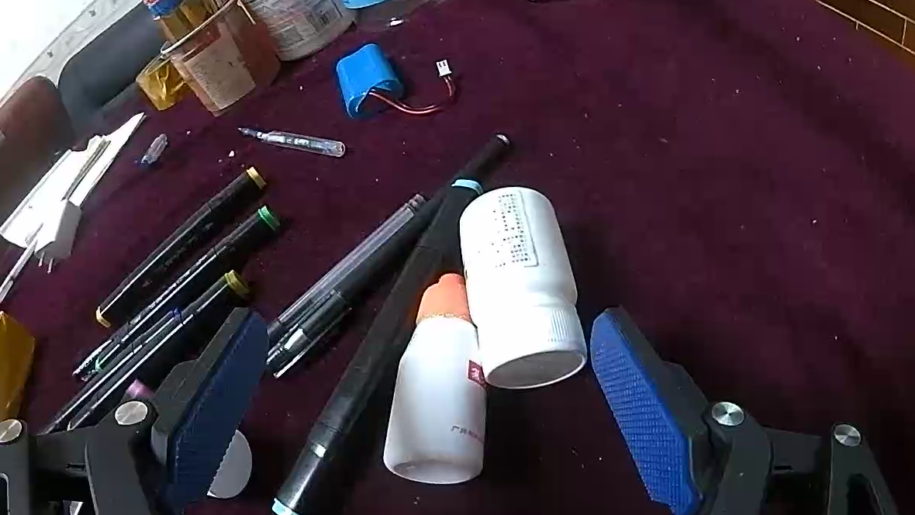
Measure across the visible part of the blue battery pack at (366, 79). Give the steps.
Physical size ≈ 3.5 cm
Opposite edges: (342, 94), (390, 66)
Size in the image = √((390 - 342)² + (94 - 66)²) = 56 px
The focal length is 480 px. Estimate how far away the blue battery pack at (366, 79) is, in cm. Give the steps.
Depth = focal length × physical size / size in the image = 480 × 3.5 / 56 = 30.0 cm
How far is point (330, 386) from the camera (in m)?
0.17
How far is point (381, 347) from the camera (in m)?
0.16
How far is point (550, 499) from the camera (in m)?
0.11
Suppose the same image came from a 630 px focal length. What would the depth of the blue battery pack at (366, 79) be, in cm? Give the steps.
Depth = focal length × physical size / size in the image = 630 × 3.5 / 56 = 39.4 cm
